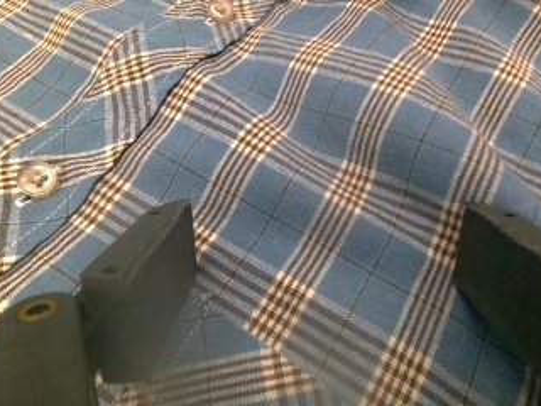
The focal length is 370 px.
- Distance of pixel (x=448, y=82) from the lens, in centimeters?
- 14.1 cm
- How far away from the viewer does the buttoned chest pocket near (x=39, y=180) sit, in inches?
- 4.8 in
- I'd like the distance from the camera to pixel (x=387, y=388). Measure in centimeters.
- 8.6 cm
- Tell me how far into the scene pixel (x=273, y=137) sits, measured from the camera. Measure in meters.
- 0.126 m
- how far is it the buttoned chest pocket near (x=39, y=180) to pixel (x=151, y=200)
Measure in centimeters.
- 3.8 cm
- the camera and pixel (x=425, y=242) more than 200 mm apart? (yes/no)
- No
